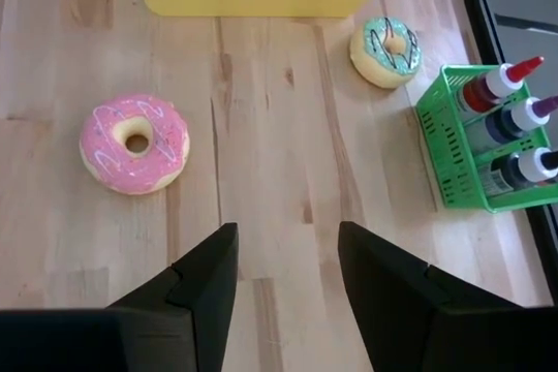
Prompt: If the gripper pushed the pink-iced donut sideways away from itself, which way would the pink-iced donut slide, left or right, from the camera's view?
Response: Left

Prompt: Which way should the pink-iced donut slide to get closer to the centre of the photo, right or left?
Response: Right

